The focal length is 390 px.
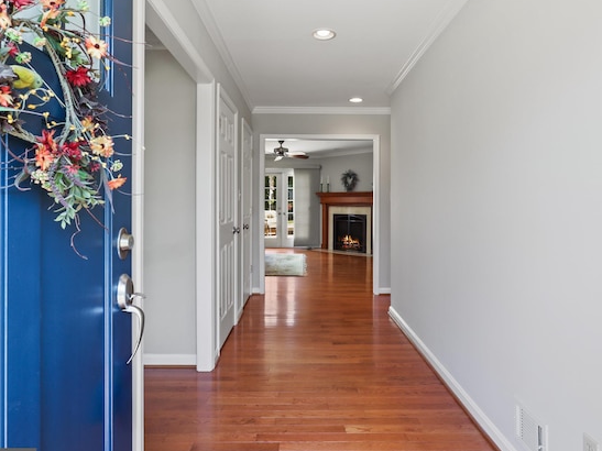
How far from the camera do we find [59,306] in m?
0.84

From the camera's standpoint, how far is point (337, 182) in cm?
906

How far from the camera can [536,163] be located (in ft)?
4.92

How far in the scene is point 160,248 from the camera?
108 inches

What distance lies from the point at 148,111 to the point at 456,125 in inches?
79.9

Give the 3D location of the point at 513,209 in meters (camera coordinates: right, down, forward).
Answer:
(0.92, -0.07, 1.68)

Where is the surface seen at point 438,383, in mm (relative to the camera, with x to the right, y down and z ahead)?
(891, 1019, 2549)

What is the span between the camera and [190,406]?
2.27 m

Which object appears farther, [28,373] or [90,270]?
[90,270]

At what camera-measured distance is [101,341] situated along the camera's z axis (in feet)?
3.33

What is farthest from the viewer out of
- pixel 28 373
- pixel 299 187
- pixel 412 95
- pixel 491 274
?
pixel 299 187

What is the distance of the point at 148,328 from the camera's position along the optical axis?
278cm

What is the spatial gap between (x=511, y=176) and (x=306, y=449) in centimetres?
156

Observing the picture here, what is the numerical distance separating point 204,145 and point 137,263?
1367 mm

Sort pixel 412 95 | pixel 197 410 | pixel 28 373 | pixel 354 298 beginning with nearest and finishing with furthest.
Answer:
1. pixel 28 373
2. pixel 197 410
3. pixel 412 95
4. pixel 354 298

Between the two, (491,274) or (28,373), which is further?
(491,274)

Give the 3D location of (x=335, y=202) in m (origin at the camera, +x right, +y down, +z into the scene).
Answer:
(0.79, -0.53, 8.99)

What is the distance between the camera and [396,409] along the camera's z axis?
7.29 feet

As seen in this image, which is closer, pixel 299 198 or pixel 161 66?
pixel 161 66

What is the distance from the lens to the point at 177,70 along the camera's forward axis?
2.67 meters

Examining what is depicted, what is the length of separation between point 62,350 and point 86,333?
92mm

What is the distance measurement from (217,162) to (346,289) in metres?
3.12

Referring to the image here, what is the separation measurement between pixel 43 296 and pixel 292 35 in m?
2.48
